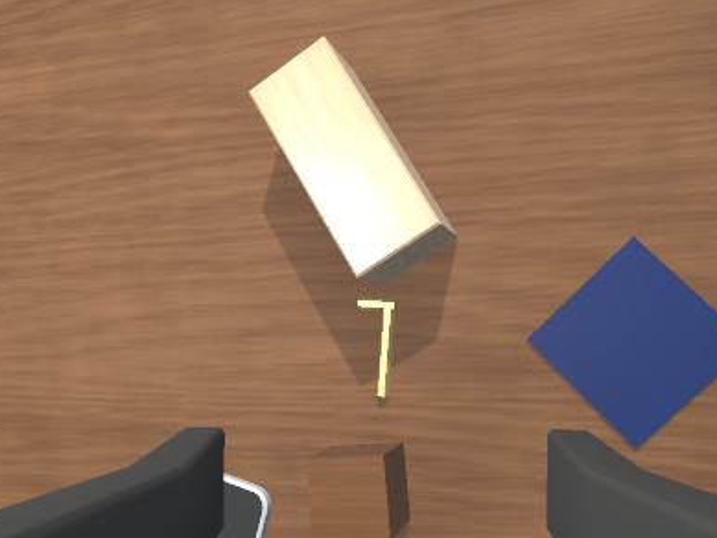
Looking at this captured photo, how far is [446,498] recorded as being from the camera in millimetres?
362

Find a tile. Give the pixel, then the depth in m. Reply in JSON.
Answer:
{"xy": [638, 341], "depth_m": 0.337}

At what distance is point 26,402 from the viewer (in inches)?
17.70

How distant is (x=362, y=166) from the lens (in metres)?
0.338

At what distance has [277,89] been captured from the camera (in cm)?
35.6

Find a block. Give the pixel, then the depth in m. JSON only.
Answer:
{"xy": [351, 164], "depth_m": 0.340}

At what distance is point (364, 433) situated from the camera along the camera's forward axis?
1.242 feet

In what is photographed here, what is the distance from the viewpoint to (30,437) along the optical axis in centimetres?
44.6

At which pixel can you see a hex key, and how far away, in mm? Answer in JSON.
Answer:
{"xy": [386, 338], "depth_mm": 373}

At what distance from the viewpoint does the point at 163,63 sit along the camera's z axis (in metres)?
0.440

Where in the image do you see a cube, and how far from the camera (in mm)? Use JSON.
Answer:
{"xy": [358, 492], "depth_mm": 335}

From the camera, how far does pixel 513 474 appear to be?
1.155 ft
